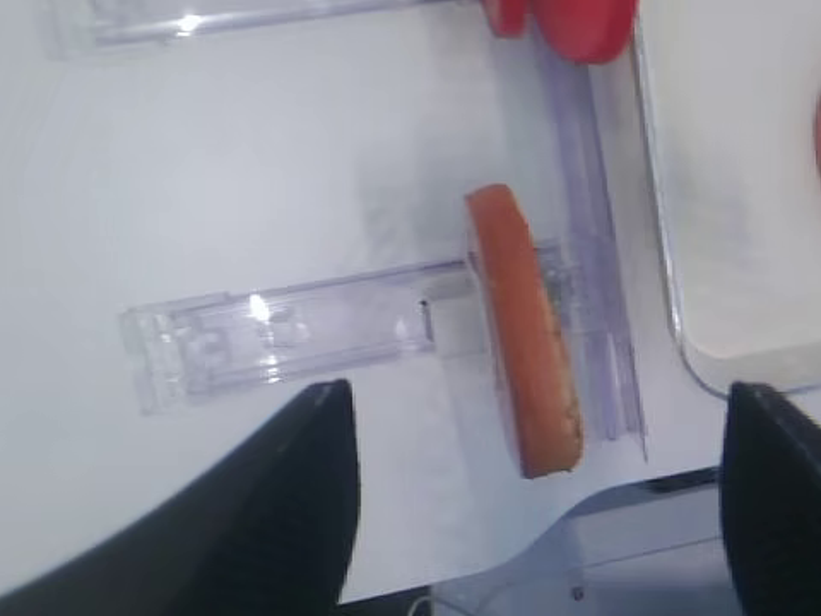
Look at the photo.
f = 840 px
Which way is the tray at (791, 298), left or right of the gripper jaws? Right.
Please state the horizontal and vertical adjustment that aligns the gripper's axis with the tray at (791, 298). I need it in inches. Right 4.3 in, down 3.5 in.
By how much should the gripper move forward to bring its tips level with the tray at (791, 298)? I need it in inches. About 8.4 in.
